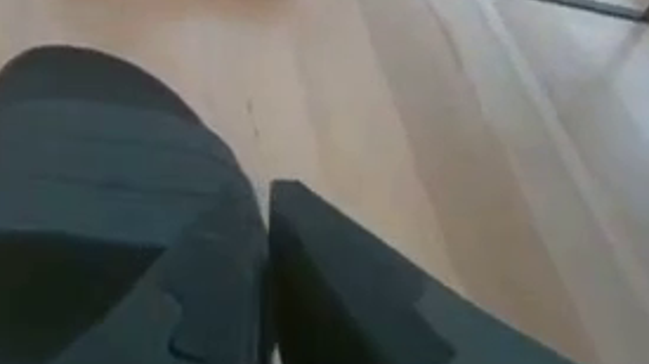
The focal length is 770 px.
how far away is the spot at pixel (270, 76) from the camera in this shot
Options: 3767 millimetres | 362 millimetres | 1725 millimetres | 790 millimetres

362 millimetres

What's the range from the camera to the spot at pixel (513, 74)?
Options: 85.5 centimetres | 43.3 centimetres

43.3 centimetres

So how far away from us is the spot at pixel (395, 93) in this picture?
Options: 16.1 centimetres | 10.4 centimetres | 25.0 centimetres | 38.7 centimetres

38.7 centimetres

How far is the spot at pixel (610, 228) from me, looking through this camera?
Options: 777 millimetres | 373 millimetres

373 millimetres

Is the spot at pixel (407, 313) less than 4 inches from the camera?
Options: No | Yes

Yes

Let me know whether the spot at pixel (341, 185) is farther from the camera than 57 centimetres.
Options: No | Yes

No

